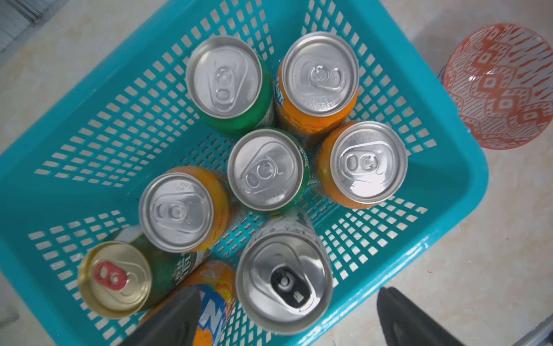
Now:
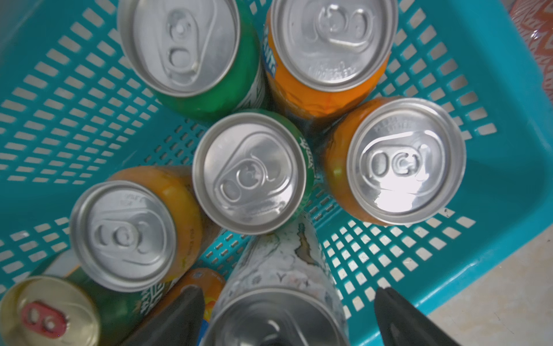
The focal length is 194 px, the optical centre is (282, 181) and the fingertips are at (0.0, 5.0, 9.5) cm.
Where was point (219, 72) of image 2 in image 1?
[248, 104]
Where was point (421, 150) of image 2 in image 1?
[378, 154]
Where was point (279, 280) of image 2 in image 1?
[286, 229]
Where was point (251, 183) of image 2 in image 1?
[266, 175]
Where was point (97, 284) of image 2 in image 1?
[153, 246]
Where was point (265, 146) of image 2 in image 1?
[276, 151]
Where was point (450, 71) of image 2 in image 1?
[402, 103]
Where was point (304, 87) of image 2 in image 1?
[302, 113]
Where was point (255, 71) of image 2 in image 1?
[269, 104]
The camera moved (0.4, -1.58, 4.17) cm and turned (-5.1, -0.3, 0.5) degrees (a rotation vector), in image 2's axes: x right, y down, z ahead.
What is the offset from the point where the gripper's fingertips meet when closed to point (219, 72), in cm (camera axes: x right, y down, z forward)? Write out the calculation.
In image 1: (248, 104)
Lens distortion: small
Corrected for the turn = (248, 104) rotated by (5.1, 0.3, -0.5) degrees = (247, 84)
Parallax in x = 247 − 219 = 28 px
Pixels from centre = 247 − 282 = -35 px
Depth = (focal length × move right − pixels from centre × move ahead) / parallax = (194 × 0.4 − (-35) × 4.17) / 28 = (77.6 − (-145.95)) / 28 = 223.55 / 28 = 8.0 cm
Right of the camera ≈ -2.6 cm
Down from the camera ≈ -4.2 cm
Offset = (right, down, depth) − fingertips = (-2.6, -4.2, 8.0) − (0.0, 5.0, 9.5) = (-2.6, -9.2, -1.5) cm
Between the fingers? no
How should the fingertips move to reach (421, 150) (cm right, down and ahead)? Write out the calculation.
In image 1: (378, 154)
Lens distortion: small
Corrected for the turn = (378, 154) rotated by (5.1, 0.3, -0.5) degrees = (381, 135)
Parallax in x = 381 − 421 = -40 px
Pixels from centre = 381 − 282 = 99 px
Depth = (focal length × move right − pixels from centre × move ahead) / parallax = (194 × 0.4 − 99 × 4.17) / (-40) = (77.6 − 412.83) / (-40) = -335.23 / (-40) = 8.4 cm
Right of the camera = (x − centre x) × depth / focal length = (421 − 282) × 8.4 / 194 = 6.0 cm
Down from the camera = (y − centre y) × depth / focal length = (150 − 181) × 8.4 / 194 = -1.3 cm
Offset = (right, down, depth) − fingertips = (6.0, -1.3, 8.4) − (0.0, 5.0, 9.5) = (6.0, -6.3, -1.1) cm
Between the fingers? no
